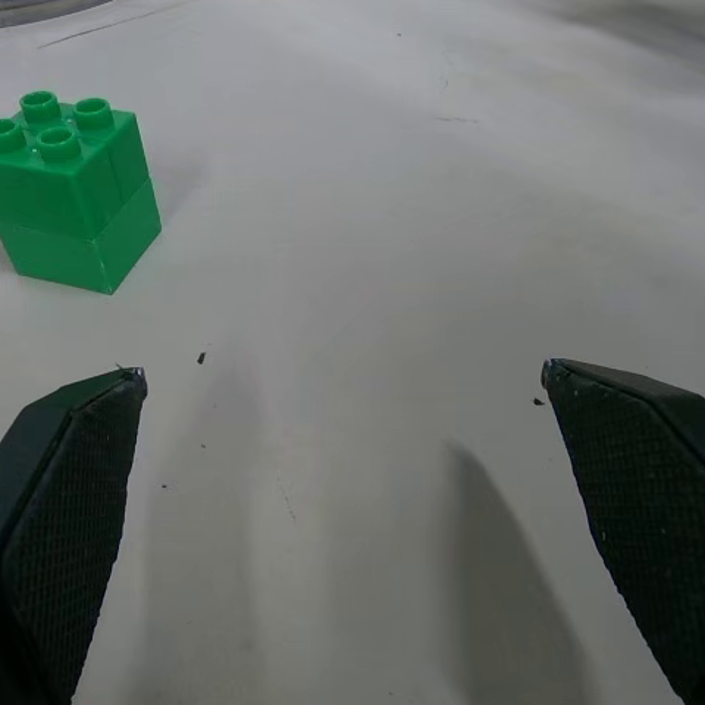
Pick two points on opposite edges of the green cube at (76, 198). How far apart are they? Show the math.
Physical size ≈ 5.5 cm
Edges: (28, 94), (116, 283)
Apparent size = sqrt((116 - 28)^2 + (283 - 94)^2) = 208 px
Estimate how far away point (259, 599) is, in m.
0.105
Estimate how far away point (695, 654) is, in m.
0.064
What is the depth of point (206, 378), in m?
0.140
